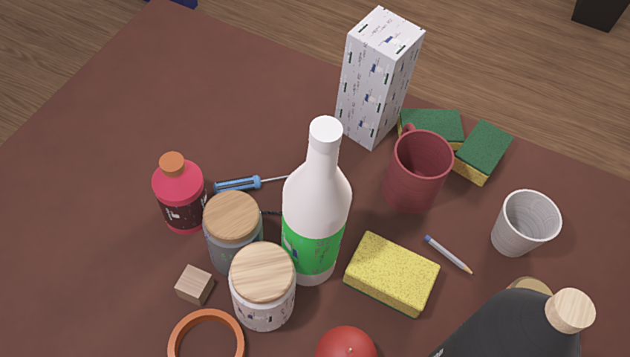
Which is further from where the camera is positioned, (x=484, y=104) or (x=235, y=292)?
(x=484, y=104)

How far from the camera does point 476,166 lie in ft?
2.535

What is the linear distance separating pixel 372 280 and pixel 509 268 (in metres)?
0.214

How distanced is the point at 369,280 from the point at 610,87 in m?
1.562

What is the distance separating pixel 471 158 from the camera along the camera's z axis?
2.560 feet

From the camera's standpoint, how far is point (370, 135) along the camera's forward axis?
79.2 cm

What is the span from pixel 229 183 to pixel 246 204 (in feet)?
0.459

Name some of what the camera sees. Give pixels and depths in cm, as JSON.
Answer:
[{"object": "sponge", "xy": [481, 152], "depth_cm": 78.8}, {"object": "screwdriver", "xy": [241, 184], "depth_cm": 74.7}, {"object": "jar", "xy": [230, 226], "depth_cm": 59.8}, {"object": "mug", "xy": [419, 161], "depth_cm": 78.0}]

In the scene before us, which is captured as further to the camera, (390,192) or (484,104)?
(484,104)

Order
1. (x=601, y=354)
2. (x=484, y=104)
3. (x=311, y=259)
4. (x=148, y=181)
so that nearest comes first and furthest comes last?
1. (x=311, y=259)
2. (x=601, y=354)
3. (x=148, y=181)
4. (x=484, y=104)

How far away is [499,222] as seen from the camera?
2.307ft

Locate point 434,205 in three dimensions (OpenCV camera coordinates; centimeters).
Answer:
(18.3, 4.1, 77.4)

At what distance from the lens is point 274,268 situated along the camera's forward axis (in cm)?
57.9

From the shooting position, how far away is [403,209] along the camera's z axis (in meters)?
0.754

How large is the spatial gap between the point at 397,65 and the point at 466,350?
14.45 inches

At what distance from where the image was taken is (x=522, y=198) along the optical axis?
0.715 meters

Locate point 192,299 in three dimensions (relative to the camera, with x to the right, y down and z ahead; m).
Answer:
(-0.157, 0.156, 0.654)

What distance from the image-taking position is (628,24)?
198.5 cm
